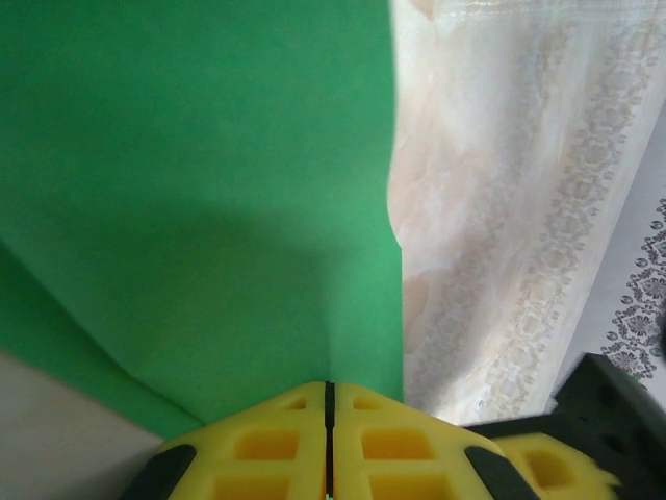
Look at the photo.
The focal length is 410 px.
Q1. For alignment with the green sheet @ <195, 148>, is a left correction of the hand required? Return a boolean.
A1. true

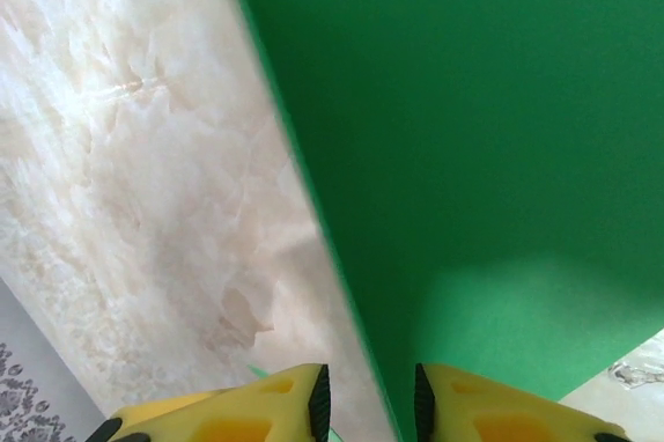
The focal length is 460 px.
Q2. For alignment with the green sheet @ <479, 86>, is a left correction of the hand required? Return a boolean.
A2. false

